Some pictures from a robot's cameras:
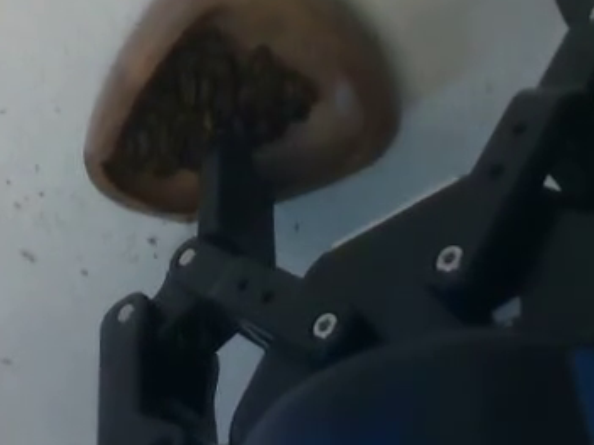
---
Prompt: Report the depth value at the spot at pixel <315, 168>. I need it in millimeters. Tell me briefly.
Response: The camera is 311 mm from the spot at pixel <315, 168>.

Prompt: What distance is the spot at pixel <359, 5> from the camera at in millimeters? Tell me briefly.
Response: It's 288 mm away.

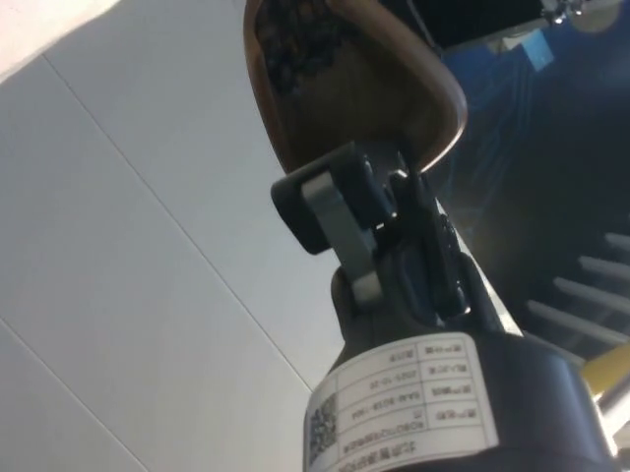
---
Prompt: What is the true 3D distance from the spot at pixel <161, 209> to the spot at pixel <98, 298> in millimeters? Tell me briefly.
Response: That's roughly 231 mm.

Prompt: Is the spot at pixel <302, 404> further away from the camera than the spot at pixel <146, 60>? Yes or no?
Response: Yes.

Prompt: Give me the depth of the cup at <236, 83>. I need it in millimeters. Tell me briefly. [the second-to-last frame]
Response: Estimated at 295 mm.

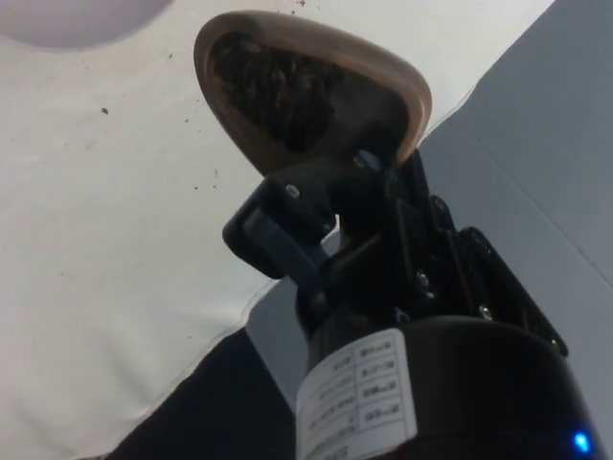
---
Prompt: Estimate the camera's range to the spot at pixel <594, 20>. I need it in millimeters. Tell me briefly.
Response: 1057 mm.

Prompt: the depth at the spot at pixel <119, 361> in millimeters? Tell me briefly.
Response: The spot at pixel <119, 361> sits about 741 mm away.

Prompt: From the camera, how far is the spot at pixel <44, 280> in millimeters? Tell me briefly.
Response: Looks like 518 mm.

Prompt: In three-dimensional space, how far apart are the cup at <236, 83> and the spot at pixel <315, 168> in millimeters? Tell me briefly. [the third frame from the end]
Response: 37 mm or so.

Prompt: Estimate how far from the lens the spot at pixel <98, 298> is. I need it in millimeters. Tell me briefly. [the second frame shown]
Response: Maybe 1271 mm.

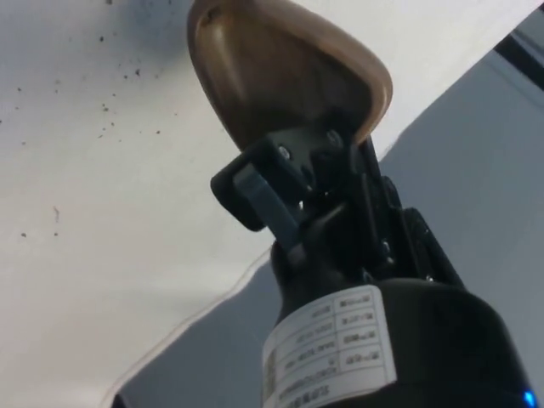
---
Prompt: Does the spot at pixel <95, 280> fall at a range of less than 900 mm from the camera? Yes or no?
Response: Yes.

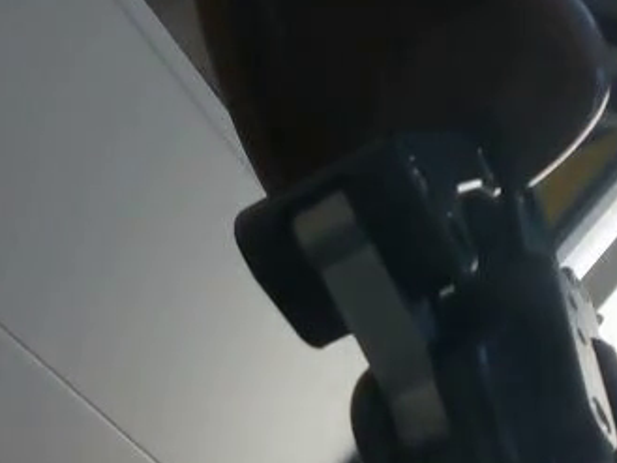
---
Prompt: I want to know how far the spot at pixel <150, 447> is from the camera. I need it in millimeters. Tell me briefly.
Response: It's 1637 mm away.

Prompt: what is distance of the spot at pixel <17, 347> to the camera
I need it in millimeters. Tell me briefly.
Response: Looks like 1458 mm.

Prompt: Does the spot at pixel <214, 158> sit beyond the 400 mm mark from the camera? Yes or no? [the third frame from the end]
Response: Yes.

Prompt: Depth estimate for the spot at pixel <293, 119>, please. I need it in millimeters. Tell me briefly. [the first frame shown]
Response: Somewhere near 304 mm.

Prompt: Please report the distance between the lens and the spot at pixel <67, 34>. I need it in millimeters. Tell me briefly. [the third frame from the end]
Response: That's 275 mm.

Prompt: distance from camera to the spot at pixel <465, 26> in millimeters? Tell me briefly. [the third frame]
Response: Maybe 561 mm.

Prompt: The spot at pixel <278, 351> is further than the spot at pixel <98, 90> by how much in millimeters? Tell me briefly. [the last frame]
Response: 318 mm.

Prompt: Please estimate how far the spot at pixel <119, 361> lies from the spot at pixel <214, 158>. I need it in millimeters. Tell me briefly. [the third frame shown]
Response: About 358 mm apart.

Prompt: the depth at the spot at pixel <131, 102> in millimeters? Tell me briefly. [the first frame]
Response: Close to 291 mm.

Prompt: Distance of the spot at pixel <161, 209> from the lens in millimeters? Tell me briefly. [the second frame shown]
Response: Somewhere near 1264 mm.

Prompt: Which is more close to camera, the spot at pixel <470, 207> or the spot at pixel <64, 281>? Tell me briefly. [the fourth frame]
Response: The spot at pixel <64, 281> is the nearer one.

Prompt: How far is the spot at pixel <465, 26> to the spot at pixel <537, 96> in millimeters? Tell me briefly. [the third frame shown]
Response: Straight line: 648 mm.

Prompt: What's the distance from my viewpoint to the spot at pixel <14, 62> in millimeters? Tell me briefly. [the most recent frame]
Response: Somewhere near 1343 mm.

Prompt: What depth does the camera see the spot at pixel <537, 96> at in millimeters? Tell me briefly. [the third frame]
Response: I'd say 1134 mm.

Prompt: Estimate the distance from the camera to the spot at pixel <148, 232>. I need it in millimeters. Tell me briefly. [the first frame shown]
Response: About 348 mm from the camera.

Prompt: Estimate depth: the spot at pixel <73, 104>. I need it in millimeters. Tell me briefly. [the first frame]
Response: Looks like 313 mm.

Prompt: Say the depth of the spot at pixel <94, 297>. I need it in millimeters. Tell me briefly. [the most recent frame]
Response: It's 1502 mm away.

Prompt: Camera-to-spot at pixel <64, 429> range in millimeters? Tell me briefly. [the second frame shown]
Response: Roughly 1306 mm from the viewpoint.

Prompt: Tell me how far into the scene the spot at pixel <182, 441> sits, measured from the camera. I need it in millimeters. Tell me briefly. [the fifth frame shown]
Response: Maybe 1667 mm.

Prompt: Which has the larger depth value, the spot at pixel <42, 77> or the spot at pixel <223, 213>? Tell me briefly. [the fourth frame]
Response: The spot at pixel <223, 213> lies farther out.

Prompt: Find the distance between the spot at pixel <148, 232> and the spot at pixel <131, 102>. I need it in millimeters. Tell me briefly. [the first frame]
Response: Approximately 69 mm.

